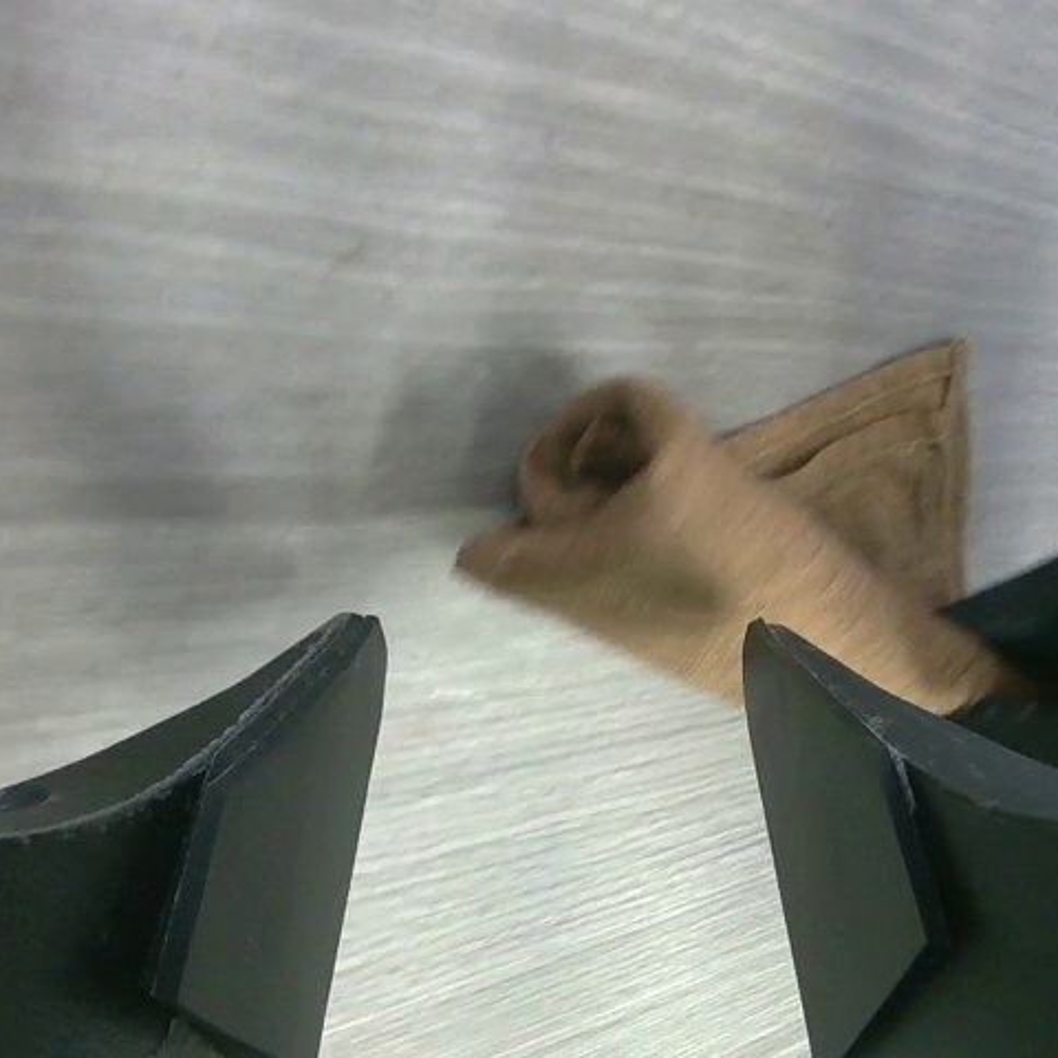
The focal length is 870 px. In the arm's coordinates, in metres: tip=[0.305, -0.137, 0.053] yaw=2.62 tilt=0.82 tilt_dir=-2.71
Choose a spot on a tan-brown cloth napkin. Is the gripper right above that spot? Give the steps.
Tan-brown cloth napkin: pixel (664, 534)
Where the gripper would land: (496, 601)
Offset right in the picture ~ 0.021 m
Offset up in the picture ~ 0.016 m
Picture right, in the arm's axes = (cos(yaw), sin(yaw)) = (cos(2.62), sin(2.62)) = (-0.867, 0.498)
Picture up, in the arm's axes = (-sin(yaw), cos(yaw)) = (-0.498, -0.867)
Move = offset right * picture right + offset up * picture up = 0.021 * (-0.867, 0.498) + 0.016 * (-0.498, -0.867) = (-0.026, -0.003) m
New position = tip + move = (0.305, -0.137) + (-0.026, -0.003) = (0.279, -0.140) m
Distance to move = sqrt((-0.026)**2 + (-0.003)**2) = 0.026 m
Lined up (within 0.02 m)? 0.026 >= 0.02, so no
